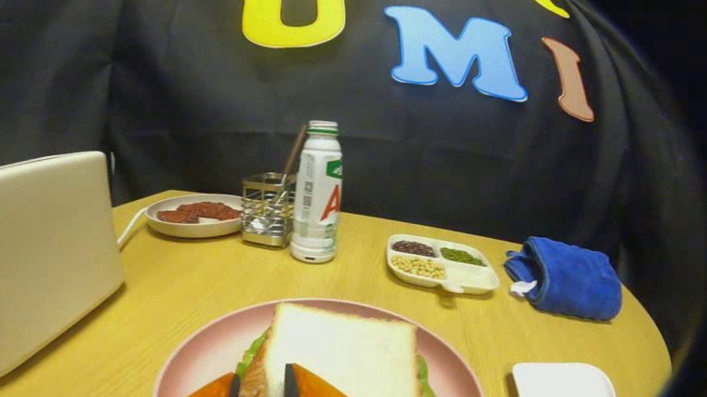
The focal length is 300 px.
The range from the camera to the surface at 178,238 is 0.401 m.
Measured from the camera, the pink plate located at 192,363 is 0.153 m away.
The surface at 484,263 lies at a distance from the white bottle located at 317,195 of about 0.268 m.
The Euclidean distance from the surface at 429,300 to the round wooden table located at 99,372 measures 0.338 m.
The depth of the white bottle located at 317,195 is 0.368 m.
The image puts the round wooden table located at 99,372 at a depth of 0.123 m.
